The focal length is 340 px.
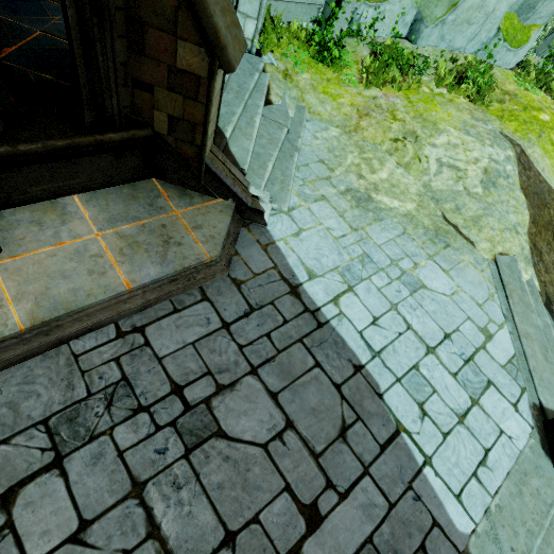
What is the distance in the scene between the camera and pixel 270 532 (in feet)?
11.5

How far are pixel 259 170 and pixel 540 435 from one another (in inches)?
248

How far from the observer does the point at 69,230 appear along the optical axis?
4454mm

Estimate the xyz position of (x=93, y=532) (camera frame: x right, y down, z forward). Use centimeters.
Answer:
(-167, 233, 314)

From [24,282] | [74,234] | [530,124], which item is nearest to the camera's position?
[24,282]

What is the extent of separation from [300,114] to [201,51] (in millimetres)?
4678

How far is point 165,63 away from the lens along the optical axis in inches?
159

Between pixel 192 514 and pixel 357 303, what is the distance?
358cm

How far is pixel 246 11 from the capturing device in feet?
24.4

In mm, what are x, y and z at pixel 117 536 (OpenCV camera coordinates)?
(-1470, 2400, 3173)

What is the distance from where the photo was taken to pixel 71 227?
14.7 feet

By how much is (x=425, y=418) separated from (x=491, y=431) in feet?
3.70

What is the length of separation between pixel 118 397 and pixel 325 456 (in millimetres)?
2490

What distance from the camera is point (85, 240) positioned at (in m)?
4.44

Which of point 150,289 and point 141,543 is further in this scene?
point 150,289

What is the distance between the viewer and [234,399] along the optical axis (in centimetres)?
413

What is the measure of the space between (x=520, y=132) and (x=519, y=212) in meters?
3.18

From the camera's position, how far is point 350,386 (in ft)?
15.2

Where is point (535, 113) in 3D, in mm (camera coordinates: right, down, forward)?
(8154, -5159, 10467)

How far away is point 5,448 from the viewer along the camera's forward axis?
3314 mm

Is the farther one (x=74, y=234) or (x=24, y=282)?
(x=74, y=234)

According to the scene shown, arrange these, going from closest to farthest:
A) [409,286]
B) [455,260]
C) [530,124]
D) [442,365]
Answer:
[442,365], [409,286], [455,260], [530,124]
